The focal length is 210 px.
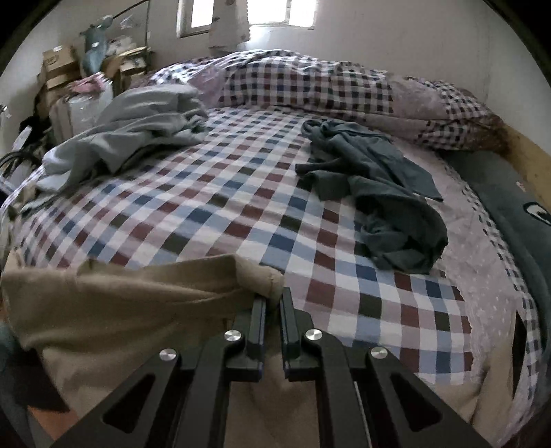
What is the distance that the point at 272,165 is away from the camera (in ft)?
1.195

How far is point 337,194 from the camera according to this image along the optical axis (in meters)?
0.317

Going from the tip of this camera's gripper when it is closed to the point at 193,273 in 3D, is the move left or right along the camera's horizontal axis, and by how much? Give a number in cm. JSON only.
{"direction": "left", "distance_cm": 5.4}

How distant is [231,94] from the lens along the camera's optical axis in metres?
0.661

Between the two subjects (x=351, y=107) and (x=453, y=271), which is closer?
(x=453, y=271)

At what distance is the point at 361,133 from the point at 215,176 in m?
0.311

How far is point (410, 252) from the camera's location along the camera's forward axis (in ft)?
0.746

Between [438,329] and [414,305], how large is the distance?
0.043 metres

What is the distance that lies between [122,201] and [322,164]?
1.033 ft

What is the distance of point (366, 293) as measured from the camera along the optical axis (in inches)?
7.36

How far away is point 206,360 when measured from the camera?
0.208ft

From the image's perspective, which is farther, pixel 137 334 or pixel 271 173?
pixel 271 173

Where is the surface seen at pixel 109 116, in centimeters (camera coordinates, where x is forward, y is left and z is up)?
(33.0, 39.0, 29.4)

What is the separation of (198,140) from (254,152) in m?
0.144

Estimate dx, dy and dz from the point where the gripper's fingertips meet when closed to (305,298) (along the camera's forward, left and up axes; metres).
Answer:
(0.047, -0.028, -0.015)

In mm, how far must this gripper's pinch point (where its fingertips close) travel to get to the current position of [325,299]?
69

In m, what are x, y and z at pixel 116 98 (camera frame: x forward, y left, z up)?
(0.322, 0.379, 0.343)

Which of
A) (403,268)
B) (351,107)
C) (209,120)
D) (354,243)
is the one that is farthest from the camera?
(351,107)

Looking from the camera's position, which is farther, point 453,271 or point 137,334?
point 453,271

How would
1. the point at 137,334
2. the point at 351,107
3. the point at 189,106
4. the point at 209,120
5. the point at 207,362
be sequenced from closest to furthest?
1. the point at 207,362
2. the point at 137,334
3. the point at 189,106
4. the point at 209,120
5. the point at 351,107

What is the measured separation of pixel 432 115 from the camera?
528 millimetres

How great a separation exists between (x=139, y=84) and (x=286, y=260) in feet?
3.901

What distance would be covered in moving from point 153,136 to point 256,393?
444 millimetres

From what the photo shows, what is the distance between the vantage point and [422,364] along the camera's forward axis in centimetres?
13.2

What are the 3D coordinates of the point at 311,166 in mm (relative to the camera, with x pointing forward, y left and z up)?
(326, -64, 118)

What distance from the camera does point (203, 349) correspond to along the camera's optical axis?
69 millimetres

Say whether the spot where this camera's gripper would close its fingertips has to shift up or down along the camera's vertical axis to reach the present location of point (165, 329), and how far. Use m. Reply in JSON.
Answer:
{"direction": "down", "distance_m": 0.026}
